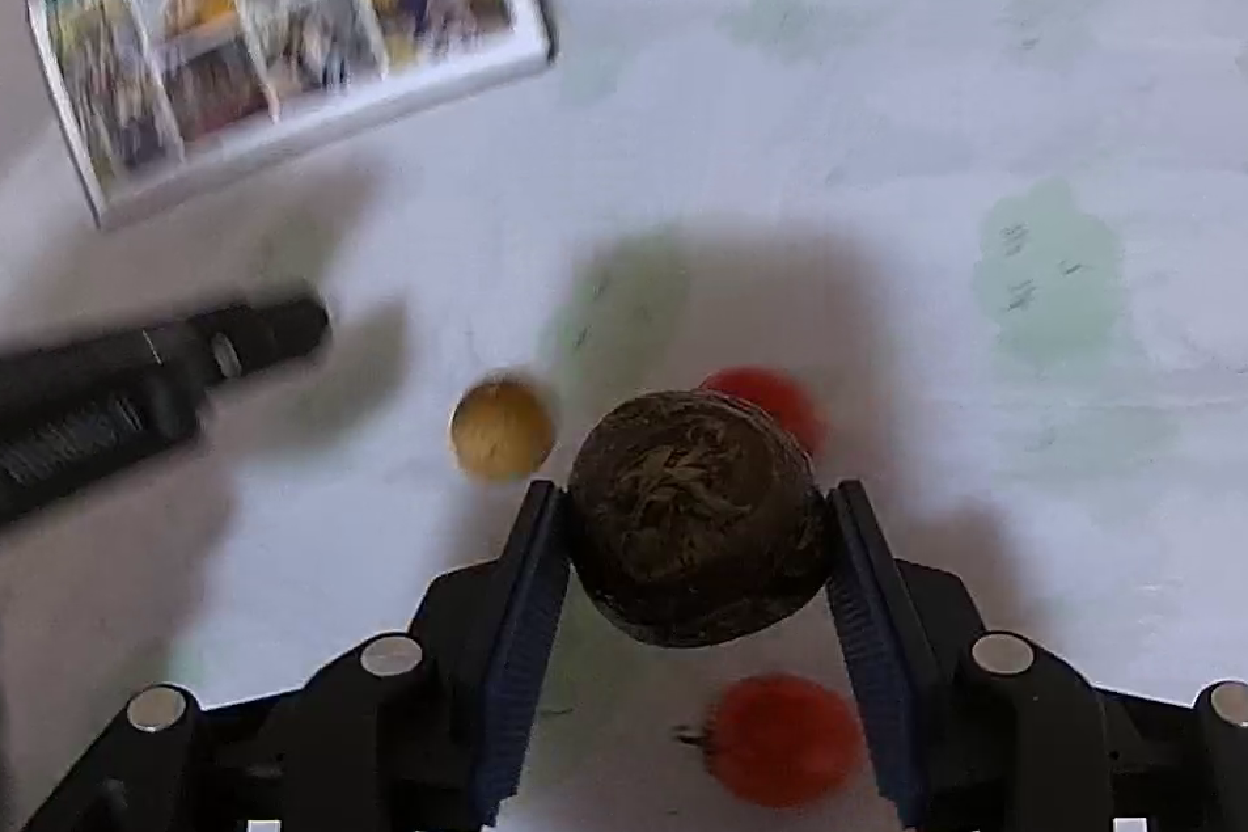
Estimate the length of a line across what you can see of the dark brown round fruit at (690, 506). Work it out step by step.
True span ≈ 3.9 cm
Opposite edges: (649, 393), (738, 638)
Span in the image = sqrt((738 - 649)^2 + (638 - 393)^2) = 261 px
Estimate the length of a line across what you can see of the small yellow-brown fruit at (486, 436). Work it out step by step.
True span ≈ 2.7 cm
Opposite edges: (451, 452), (550, 409)
Span in the image = sqrt((550 - 451)^2 + (452 - 409)^2) = 108 px
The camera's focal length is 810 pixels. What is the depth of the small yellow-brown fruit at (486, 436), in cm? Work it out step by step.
Depth = focal length * true span / span in the image = 810 * 2.7 / 108 = 20.2 cm
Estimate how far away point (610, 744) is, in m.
0.145
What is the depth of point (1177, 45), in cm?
27.5
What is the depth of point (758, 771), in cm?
12.0
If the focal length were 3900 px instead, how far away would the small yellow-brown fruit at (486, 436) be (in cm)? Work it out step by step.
Depth = focal length * true span / span in the image = 3900 * 2.7 / 108 = 97.5 cm
